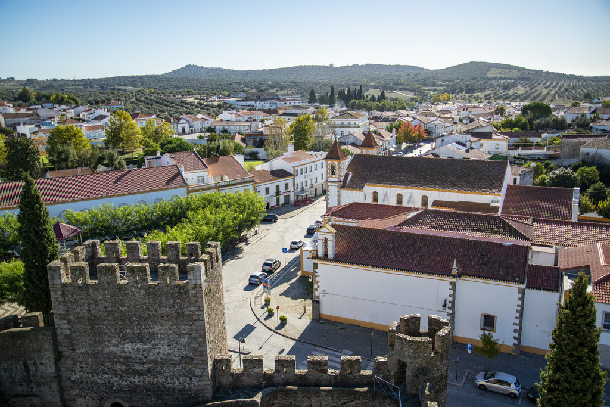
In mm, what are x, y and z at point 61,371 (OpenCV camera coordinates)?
(-8792, 6069, 15555)

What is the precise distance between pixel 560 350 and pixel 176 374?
1414 cm

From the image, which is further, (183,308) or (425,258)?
(425,258)

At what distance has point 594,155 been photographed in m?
63.4

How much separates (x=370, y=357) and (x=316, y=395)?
10.1m

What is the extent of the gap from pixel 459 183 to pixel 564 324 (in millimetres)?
25151

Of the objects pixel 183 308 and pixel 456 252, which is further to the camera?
pixel 456 252

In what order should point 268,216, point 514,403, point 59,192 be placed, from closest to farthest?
point 514,403, point 59,192, point 268,216

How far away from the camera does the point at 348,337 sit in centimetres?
2678

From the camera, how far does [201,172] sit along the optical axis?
50812 millimetres

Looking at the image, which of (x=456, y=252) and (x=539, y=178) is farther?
(x=539, y=178)

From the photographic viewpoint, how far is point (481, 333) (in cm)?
2509

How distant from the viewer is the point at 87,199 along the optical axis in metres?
40.9

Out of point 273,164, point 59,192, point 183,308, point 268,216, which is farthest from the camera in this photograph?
point 273,164

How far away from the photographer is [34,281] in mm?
19734

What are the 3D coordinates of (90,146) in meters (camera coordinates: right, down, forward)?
(-39.81, -10.49, 79.81)

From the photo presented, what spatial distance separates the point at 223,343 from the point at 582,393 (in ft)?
44.4

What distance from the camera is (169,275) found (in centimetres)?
1436

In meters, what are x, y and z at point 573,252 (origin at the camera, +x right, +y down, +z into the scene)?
(16.82, 3.06, 26.98)

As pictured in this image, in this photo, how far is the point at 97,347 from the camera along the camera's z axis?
15.2m

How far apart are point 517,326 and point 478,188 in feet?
56.1

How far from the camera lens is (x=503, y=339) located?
24.8 m

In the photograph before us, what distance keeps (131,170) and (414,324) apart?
130 feet
